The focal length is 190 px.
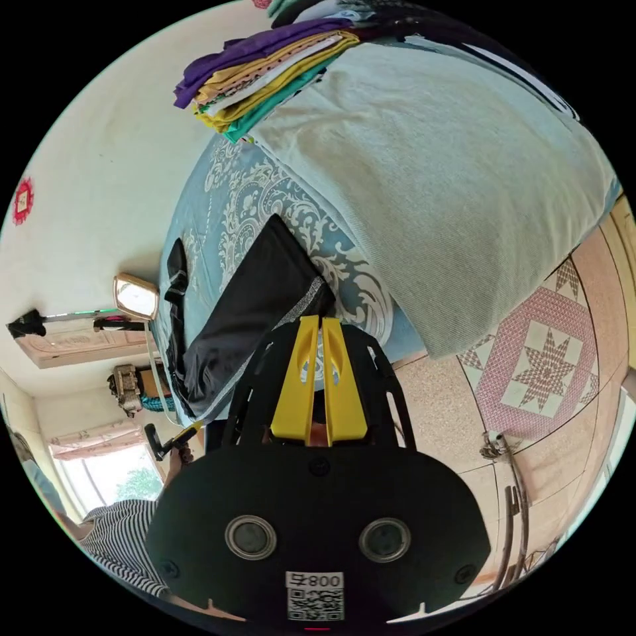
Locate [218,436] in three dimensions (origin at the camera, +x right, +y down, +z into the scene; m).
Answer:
(-0.344, 0.372, 0.500)

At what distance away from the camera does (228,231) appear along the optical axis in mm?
324

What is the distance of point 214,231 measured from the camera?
0.37 m

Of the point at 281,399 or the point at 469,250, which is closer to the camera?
the point at 281,399

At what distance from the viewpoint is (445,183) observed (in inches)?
3.58

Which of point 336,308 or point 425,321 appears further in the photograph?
point 336,308

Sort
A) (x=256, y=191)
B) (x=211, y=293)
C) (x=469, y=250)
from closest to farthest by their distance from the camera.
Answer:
(x=469, y=250), (x=256, y=191), (x=211, y=293)

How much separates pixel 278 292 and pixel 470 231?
0.22 meters

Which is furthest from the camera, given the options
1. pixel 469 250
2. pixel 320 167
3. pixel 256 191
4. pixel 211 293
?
pixel 211 293

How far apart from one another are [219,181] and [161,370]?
253.8 centimetres

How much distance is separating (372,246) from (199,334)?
0.49 metres

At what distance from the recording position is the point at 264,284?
0.848ft

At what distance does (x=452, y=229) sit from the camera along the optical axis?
0.315 feet

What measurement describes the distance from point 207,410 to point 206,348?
0.726 ft

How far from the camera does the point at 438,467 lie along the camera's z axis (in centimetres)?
4.2

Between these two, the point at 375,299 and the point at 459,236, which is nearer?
the point at 459,236

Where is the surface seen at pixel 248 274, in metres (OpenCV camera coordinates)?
(-0.118, -0.081, 0.281)

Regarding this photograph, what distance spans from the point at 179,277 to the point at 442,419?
1.10 m

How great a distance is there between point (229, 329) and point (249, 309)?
84mm

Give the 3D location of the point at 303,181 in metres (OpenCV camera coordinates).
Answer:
(-0.019, -0.149, 0.160)

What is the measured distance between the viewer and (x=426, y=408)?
2.076 ft

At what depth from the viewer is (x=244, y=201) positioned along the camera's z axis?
0.941 ft

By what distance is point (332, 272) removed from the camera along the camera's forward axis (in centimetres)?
19.7
